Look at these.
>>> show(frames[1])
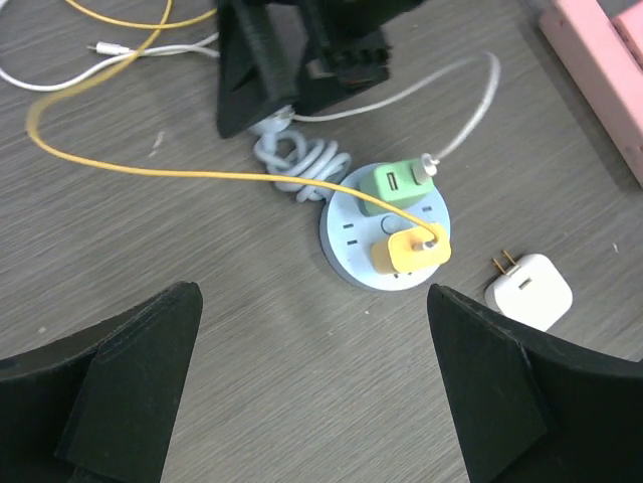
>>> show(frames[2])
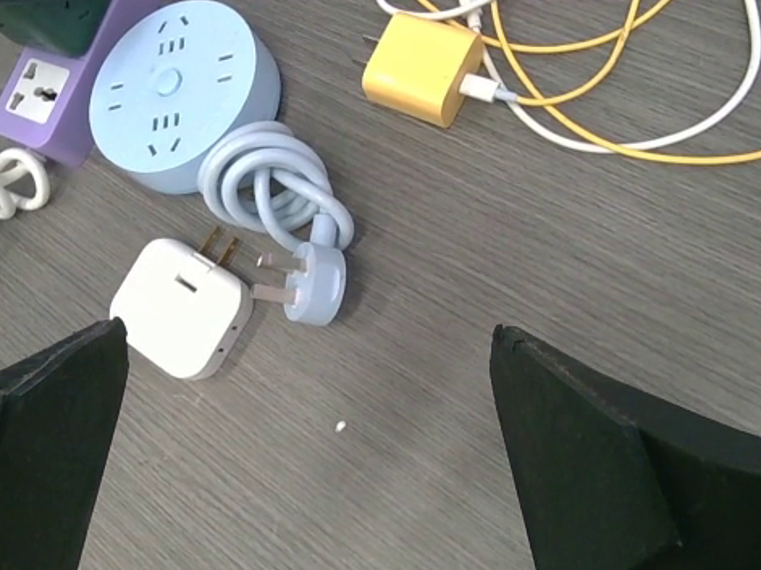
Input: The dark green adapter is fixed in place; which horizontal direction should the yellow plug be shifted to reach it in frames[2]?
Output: left
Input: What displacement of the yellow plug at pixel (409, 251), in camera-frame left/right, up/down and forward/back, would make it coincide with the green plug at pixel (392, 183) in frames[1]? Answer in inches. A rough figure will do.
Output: 0 inches to the left / 2 inches up / 0 inches back
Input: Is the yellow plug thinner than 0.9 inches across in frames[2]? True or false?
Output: false
